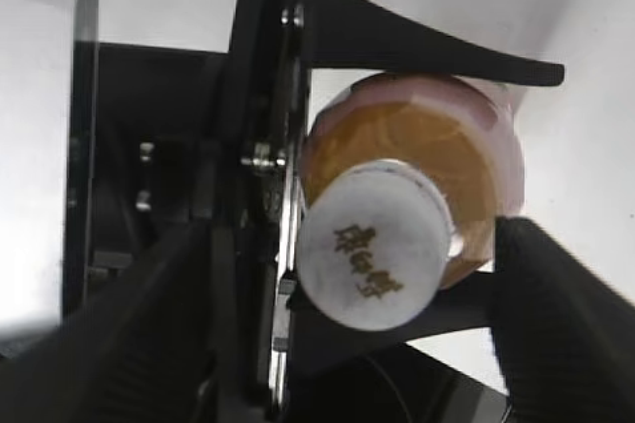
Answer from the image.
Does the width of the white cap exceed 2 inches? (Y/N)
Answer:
N
